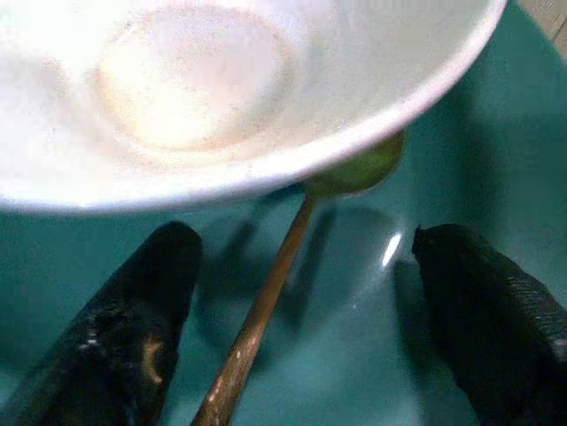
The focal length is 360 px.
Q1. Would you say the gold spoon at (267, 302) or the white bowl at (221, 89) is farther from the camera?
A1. the white bowl

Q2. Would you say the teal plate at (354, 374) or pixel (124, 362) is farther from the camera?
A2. the teal plate at (354, 374)

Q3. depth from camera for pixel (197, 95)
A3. 11.6 cm

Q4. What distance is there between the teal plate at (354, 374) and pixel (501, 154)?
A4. 7.7 cm

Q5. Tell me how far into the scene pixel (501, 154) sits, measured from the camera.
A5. 10.8 cm

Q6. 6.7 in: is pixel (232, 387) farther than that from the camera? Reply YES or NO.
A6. NO

